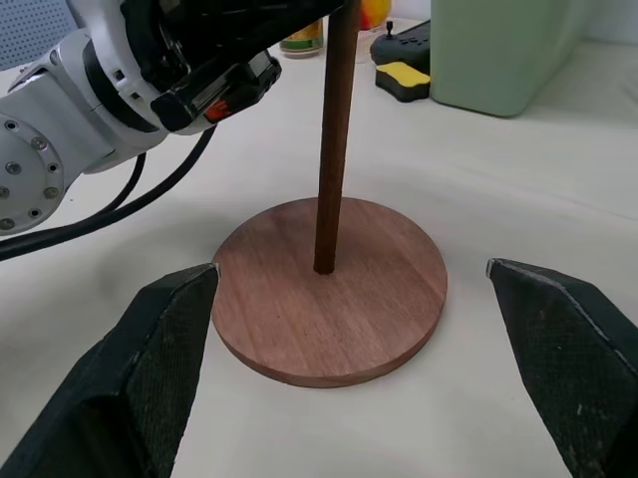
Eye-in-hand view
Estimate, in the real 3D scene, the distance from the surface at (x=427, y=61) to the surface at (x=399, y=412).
382mm
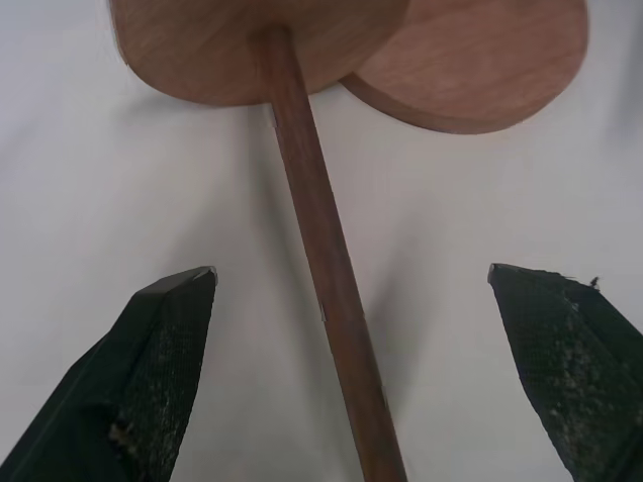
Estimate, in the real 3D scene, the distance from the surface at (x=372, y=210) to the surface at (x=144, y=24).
94mm
